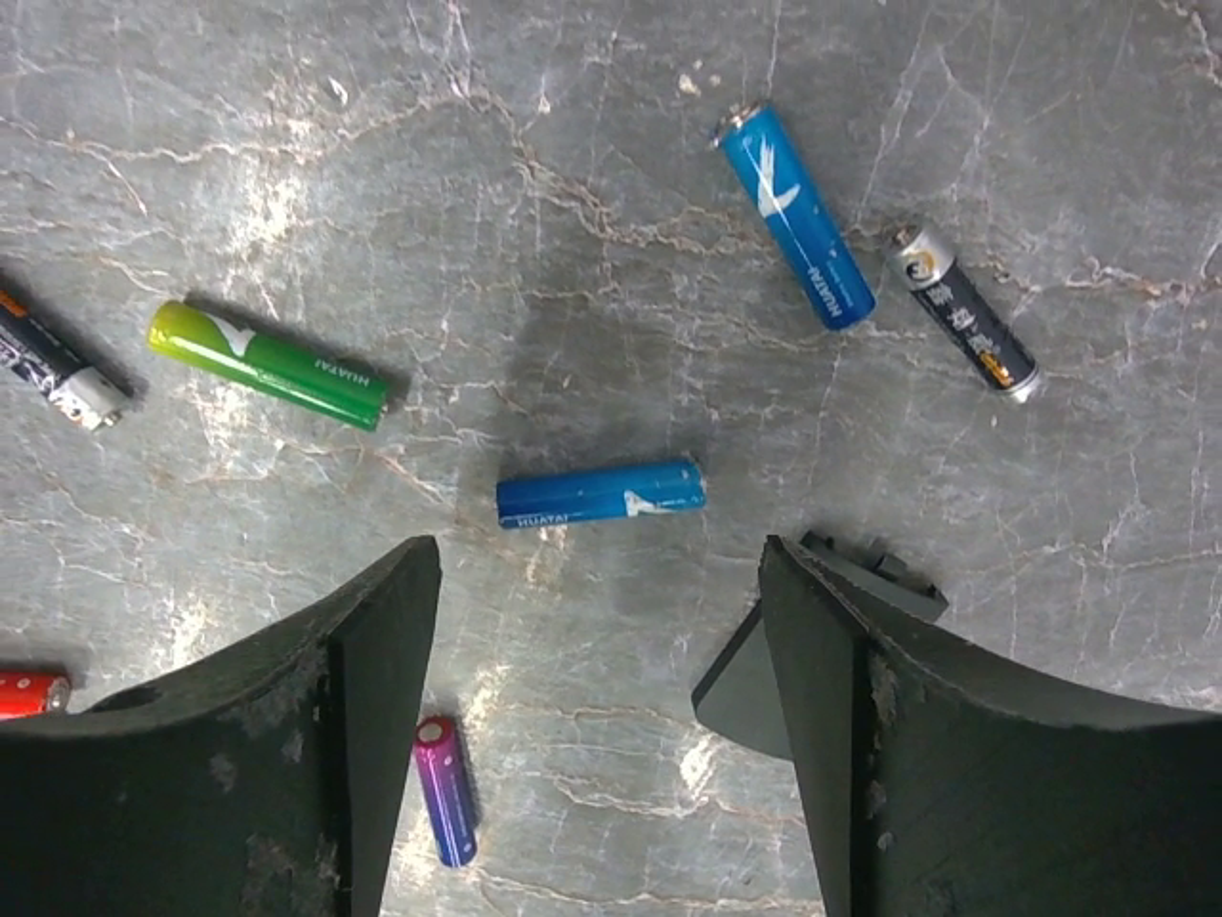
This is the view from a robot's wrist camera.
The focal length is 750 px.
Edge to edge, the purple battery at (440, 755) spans 0.011 m.
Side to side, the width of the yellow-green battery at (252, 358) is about 0.010 m.
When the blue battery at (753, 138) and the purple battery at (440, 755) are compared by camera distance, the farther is the purple battery.
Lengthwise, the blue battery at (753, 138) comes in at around 0.043 m.
